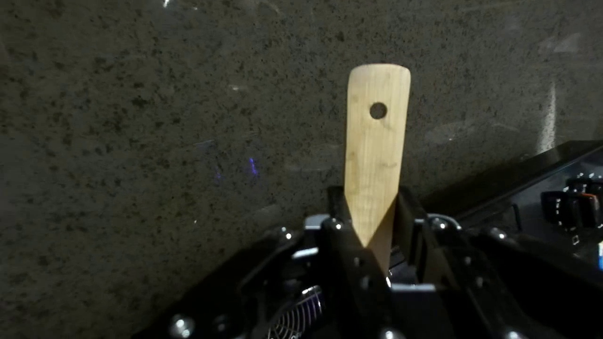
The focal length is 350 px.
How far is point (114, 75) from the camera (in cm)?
30.8
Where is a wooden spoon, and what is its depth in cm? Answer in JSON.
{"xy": [377, 151], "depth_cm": 15.1}
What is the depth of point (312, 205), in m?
0.441
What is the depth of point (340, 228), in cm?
12.4
